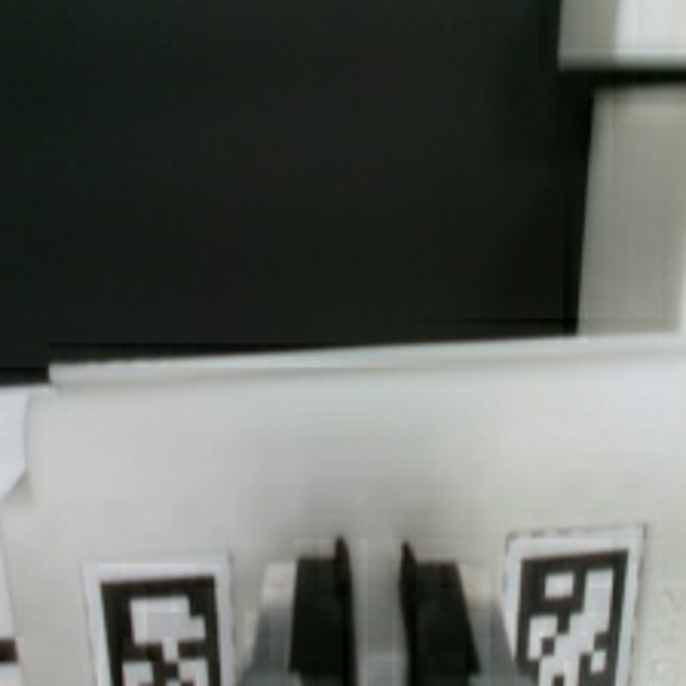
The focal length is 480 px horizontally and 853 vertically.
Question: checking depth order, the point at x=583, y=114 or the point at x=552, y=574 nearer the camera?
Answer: the point at x=552, y=574

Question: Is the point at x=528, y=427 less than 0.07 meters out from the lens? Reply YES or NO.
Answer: NO

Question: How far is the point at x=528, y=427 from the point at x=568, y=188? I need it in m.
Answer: The distance is about 0.069 meters.

